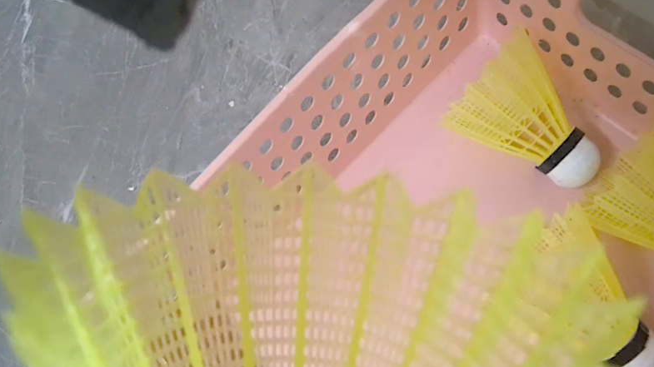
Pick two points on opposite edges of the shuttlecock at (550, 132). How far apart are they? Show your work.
Physical size ≈ 7.7 cm
Opposite edges: (480, 74), (596, 171)
Apparent size = √((596 − 480)² + (171 − 74)²) = 151 px
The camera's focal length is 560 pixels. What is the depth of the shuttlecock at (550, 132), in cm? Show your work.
Distance = focal length × physical size ÷ apparent size = 560 × 7.7 ÷ 151 = 28.6 cm
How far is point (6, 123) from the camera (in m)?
0.460
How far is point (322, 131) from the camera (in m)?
0.313
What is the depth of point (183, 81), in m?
0.415
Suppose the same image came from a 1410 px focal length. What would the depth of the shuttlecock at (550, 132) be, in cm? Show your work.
Distance = focal length × physical size ÷ apparent size = 1410 × 7.7 ÷ 151 = 71.9 cm
